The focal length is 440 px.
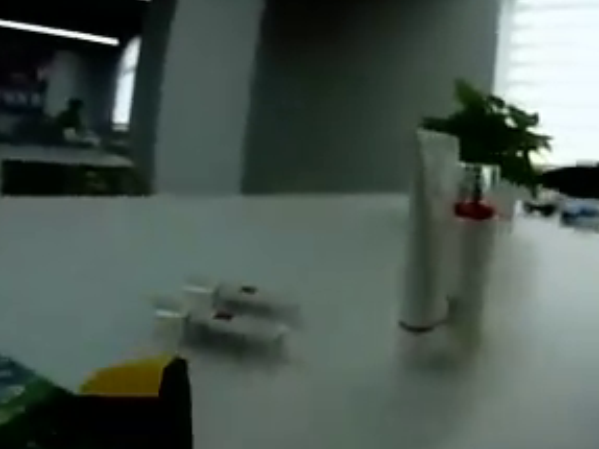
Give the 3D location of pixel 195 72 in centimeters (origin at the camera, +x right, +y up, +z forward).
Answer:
(-79.4, 103.9, 300.0)

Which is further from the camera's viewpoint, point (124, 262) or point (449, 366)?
point (124, 262)

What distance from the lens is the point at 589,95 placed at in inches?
79.21

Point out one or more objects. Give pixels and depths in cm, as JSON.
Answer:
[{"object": "white table", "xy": [533, 429], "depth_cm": 23.8}, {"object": "tall white tube", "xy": [426, 243], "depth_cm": 32.3}, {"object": "potted plant", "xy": [485, 136], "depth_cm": 102.2}, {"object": "red cap", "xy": [474, 209], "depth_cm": 36.3}]

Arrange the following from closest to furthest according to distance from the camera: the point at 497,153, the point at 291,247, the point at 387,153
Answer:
the point at 291,247 → the point at 497,153 → the point at 387,153

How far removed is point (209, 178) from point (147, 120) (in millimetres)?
636

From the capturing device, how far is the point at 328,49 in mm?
3542

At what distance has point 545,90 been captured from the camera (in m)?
2.212

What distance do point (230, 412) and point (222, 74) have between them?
315.8cm

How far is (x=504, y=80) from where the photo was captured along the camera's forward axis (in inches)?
94.70

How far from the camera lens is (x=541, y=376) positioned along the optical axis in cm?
30.3

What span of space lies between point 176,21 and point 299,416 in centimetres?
308.2

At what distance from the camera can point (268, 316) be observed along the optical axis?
40.8cm

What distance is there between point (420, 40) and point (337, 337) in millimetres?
2916

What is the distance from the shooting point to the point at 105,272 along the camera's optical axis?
510mm

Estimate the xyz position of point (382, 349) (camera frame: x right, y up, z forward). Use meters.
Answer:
(0.068, -0.111, 0.374)

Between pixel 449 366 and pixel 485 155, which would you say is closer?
pixel 449 366

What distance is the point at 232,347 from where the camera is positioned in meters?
0.356
